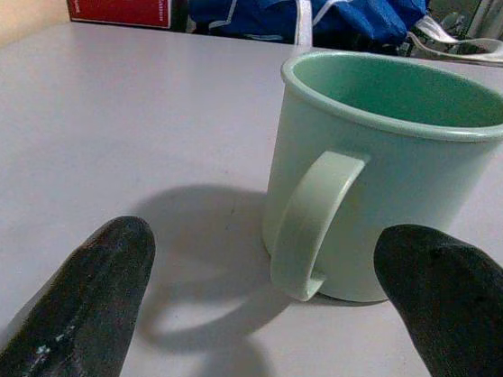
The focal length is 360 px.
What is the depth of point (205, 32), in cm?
58.0
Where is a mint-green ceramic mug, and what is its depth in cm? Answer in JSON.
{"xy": [387, 140], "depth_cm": 10.9}
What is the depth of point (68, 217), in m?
0.180
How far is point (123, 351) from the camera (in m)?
0.080
